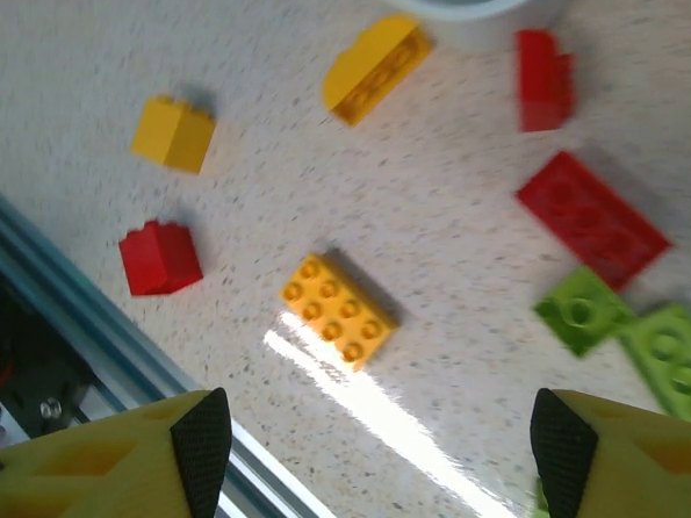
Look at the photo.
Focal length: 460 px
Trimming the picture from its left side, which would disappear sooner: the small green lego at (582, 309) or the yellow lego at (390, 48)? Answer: The yellow lego
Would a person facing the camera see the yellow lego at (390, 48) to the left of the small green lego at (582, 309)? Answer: No
